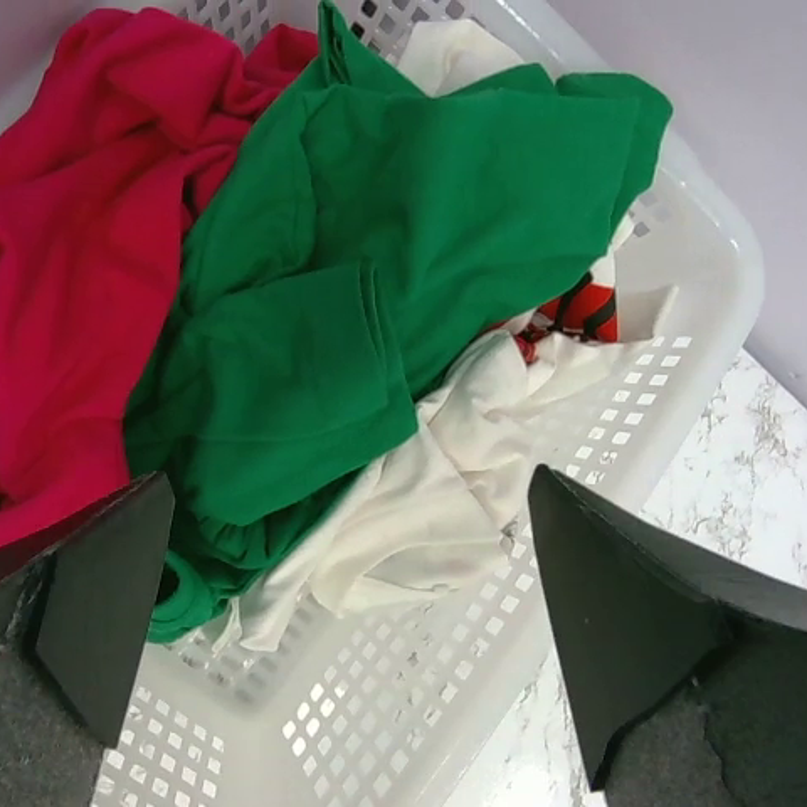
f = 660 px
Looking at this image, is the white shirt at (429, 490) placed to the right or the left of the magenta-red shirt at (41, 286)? right
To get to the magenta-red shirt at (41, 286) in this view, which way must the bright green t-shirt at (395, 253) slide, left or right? left
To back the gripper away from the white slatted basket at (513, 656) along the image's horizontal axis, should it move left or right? left
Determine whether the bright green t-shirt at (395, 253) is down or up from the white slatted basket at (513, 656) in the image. up
